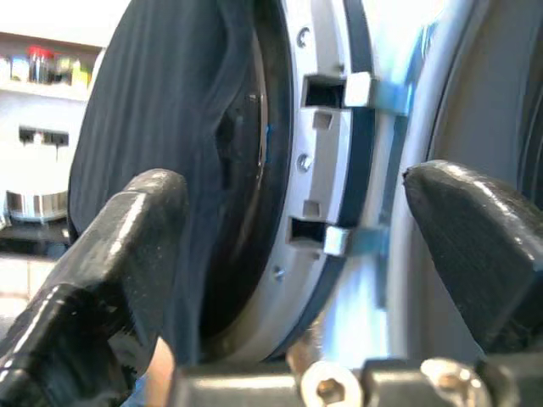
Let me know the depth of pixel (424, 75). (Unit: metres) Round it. Around 0.16m.
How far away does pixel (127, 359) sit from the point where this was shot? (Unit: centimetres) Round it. It's 7cm away.
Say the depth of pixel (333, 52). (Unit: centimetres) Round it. Somewhere near 19cm.
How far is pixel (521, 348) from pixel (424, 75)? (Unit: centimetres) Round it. Best guess: 14cm.
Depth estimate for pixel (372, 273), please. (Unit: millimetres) About 200mm.
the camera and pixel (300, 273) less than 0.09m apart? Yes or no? No
